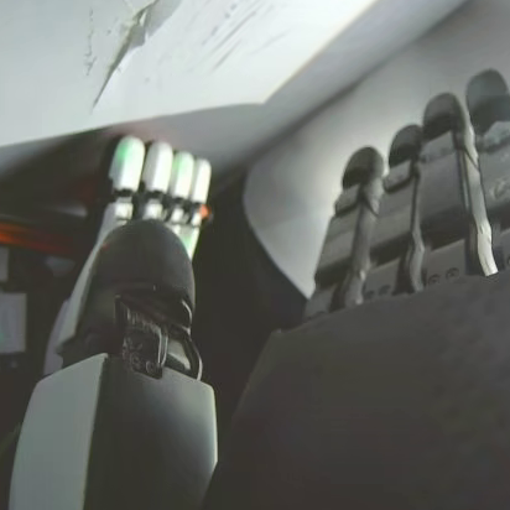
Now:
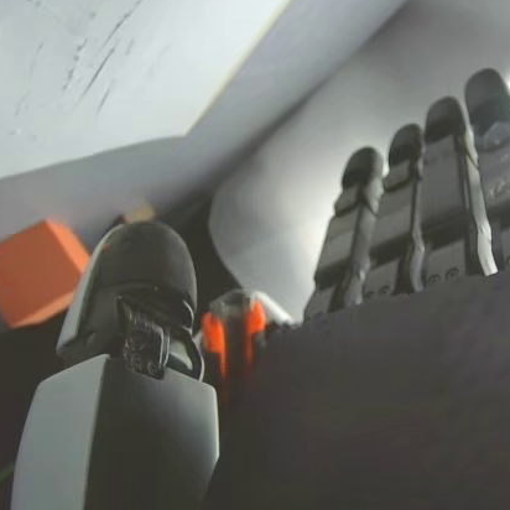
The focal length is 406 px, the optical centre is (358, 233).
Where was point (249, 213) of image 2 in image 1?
[285, 189]
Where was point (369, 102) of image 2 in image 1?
[420, 89]
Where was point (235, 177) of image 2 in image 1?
[275, 153]
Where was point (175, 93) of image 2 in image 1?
[273, 61]
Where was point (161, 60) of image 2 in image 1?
[280, 27]
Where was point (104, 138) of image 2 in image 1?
[205, 96]
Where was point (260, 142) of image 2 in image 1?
[306, 121]
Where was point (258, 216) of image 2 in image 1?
[294, 192]
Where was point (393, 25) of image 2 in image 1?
[452, 17]
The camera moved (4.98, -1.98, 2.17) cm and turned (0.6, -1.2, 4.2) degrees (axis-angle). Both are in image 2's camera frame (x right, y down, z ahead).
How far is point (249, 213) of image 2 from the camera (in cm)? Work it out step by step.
Match in image 1: (285, 189)
Lens distortion: small
With the camera's turn undone = (285, 189) rotated by (-0.6, 1.2, -4.2) degrees = (291, 199)
Shift in x = 291 - 249 = 42 px
Pixels from centre = 291 - 358 = -67 px
Depth = (focal length × move right - pixels from centre × move ahead) / shift = (406 × 4.98 - (-67) × 2.17) / 42 = (2021.88 - (-145.39)) / 42 = 2167.27 / 42 = 51.6 cm
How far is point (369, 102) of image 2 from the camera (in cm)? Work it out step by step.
Match in image 1: (420, 89)
Lens distortion: small
With the camera's turn undone = (420, 89) rotated by (-0.6, 1.2, -4.2) degrees = (418, 89)
Shift in x = 418 - 369 = 49 px
Pixels from centre = 418 - 358 = 60 px
Depth = (focal length × move right - pixels from centre × move ahead) / shift = (406 × 4.98 - 60 × 2.17) / 49 = (2021.88 - 130.2) / 49 = 1891.68 / 49 = 38.6 cm
